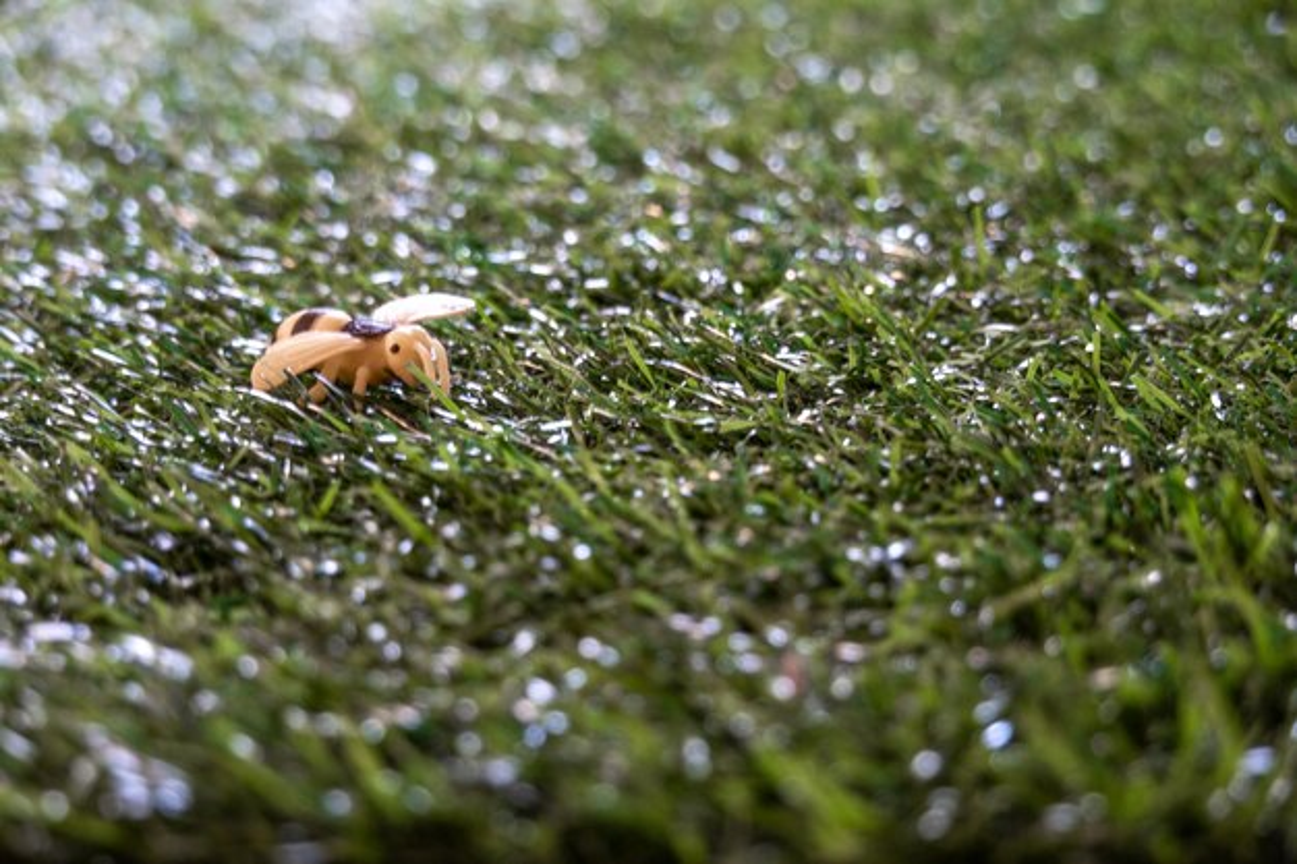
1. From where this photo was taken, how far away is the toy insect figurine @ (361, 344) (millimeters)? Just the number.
411
